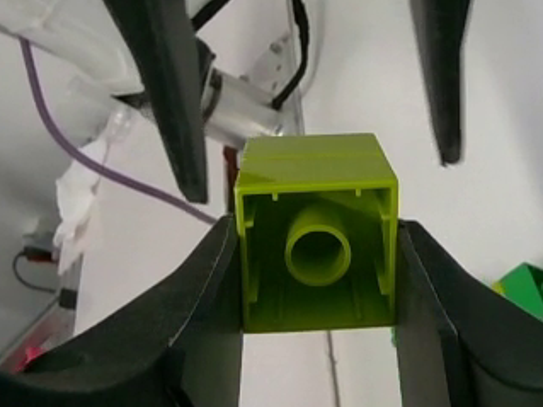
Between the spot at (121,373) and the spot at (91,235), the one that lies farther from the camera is the spot at (91,235).
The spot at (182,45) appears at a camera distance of 192 millimetres.
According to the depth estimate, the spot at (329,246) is 141 millimetres from the camera.
